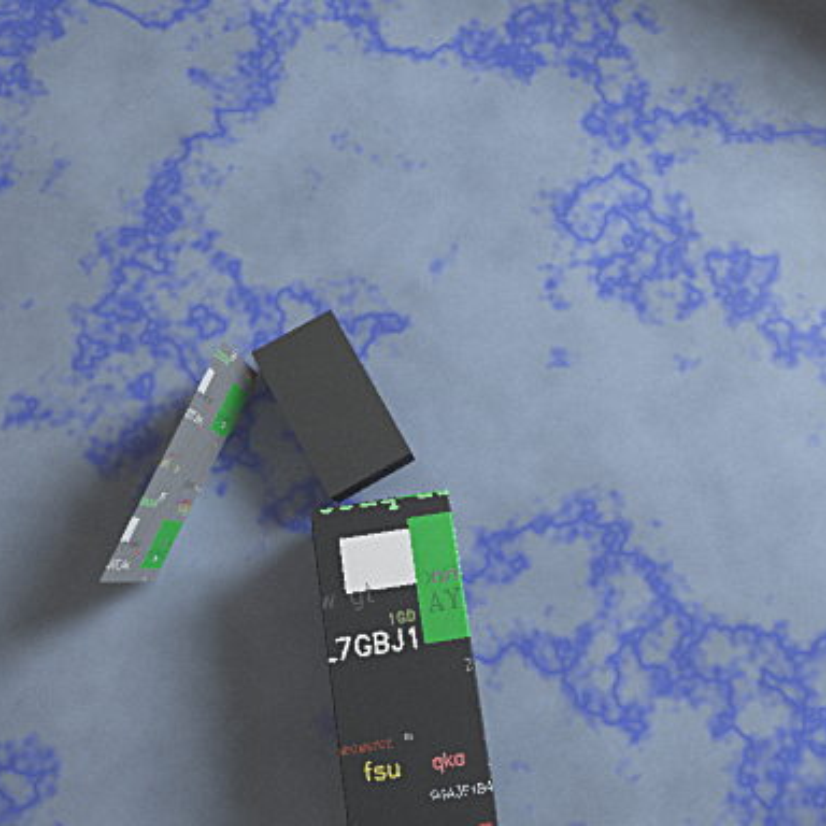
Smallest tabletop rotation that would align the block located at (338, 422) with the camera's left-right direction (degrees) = 61°
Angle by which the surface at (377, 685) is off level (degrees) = 0°
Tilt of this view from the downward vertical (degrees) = 12°
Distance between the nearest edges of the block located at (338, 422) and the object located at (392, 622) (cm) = 0.7 centimeters
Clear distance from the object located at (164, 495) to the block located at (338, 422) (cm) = 0.5 centimeters
